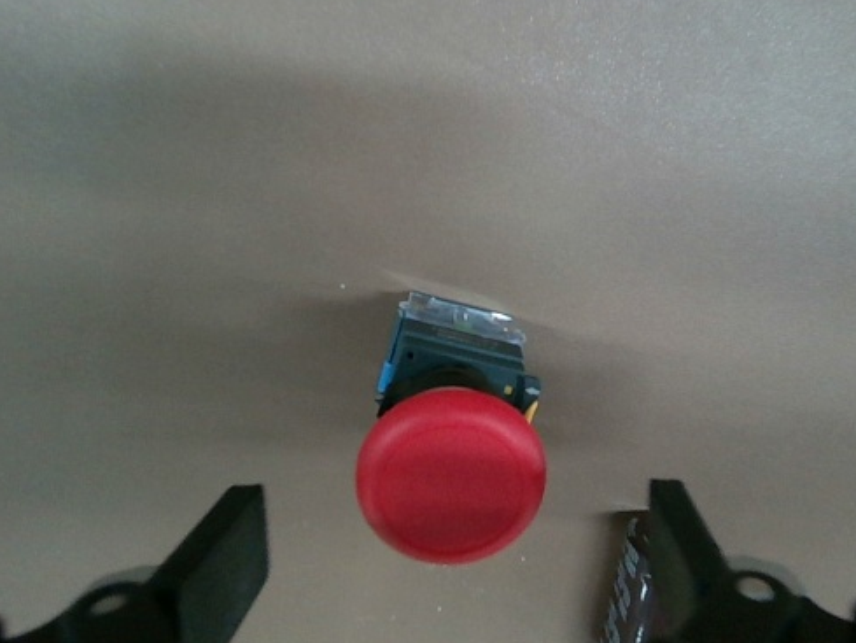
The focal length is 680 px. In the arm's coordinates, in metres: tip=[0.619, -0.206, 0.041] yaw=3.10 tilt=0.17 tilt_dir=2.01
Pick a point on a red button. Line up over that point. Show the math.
Red button: pixel (450, 468)
Going straight down, the gripper lands at: (460, 500)
Gap right in the picture ≈ -0.001 m
Gap up in the picture ≈ 0.024 m
Picture right, in the arm's axes = (cos(yaw), sin(yaw)) = (cos(3.10), sin(3.10)) = (-0.999, 0.042)
Picture up, in the arm's axes = (-sin(yaw), cos(yaw)) = (-0.042, -0.999)
Move = gap right · picture right + gap up · picture up = -0.001 · (-0.999, 0.042) + 0.024 · (-0.042, -0.999) = (0.000, -0.024) m
Target = tip + move = (0.619, -0.206) + (0.000, -0.024) = (0.619, -0.230) m
Distance to move = √(0.000² + (-0.024)²) = 0.024 m
Lined up before moving (within 0.02 m)? 0.024 ≥ 0.02, so no
